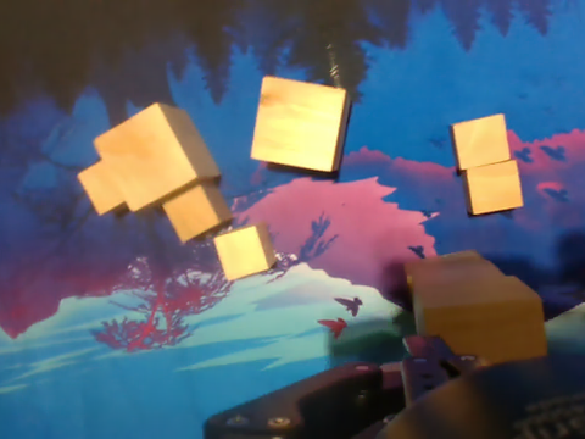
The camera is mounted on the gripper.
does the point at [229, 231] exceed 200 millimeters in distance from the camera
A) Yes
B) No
A
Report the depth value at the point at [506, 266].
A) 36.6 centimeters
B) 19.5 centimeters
A
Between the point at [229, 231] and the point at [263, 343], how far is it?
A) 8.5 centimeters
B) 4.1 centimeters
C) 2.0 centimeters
A
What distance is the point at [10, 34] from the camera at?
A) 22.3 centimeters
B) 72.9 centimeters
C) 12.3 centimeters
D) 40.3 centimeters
D
